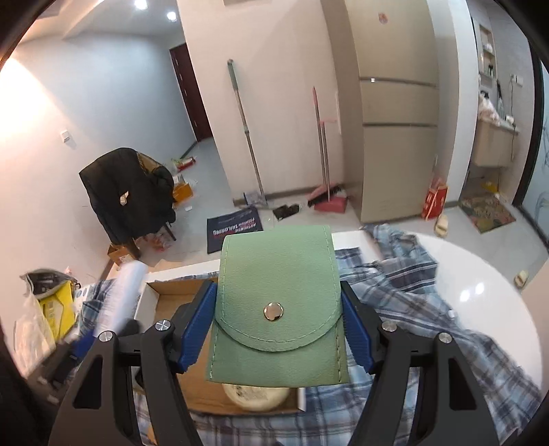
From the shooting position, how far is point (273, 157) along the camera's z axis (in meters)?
1.517

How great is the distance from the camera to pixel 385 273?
275mm

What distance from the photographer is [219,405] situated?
0.614 ft

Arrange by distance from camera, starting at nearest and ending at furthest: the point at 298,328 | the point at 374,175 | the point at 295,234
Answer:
1. the point at 298,328
2. the point at 295,234
3. the point at 374,175

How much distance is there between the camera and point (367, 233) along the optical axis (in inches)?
14.28

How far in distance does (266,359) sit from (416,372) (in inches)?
9.05

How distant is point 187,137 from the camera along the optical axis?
137.20 inches

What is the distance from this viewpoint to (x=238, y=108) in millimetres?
1273

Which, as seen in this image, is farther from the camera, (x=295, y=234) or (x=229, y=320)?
(x=295, y=234)

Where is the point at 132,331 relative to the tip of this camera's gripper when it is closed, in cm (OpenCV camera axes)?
(-11.9, 4.9, 0.2)

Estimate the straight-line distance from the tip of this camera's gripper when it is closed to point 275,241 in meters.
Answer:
0.029

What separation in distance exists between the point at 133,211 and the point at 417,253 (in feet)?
4.802

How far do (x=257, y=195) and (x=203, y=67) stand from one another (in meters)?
1.105

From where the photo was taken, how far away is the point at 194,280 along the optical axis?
29.3 centimetres

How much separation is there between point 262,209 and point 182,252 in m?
0.727

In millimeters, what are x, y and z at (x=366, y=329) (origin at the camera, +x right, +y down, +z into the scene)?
(37, 40, 71)

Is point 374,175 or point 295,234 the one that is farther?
point 374,175

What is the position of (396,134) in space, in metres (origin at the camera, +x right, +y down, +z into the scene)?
(0.672, -0.516, 0.925)

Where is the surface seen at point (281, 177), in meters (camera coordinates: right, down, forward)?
(0.059, -0.410, 1.633)

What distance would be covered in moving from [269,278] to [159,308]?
0.287m

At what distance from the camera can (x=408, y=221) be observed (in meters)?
1.301

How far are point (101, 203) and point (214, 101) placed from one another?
104.5 cm

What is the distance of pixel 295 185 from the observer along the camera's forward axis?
1.679m

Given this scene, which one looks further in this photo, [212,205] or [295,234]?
[212,205]

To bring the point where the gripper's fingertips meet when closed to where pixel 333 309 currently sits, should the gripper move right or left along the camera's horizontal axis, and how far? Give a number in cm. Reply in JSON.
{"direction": "right", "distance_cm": 2.9}

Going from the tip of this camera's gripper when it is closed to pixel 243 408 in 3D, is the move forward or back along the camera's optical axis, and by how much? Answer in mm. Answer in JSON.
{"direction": "forward", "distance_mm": 27}

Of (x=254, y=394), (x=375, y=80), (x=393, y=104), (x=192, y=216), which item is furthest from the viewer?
(x=192, y=216)
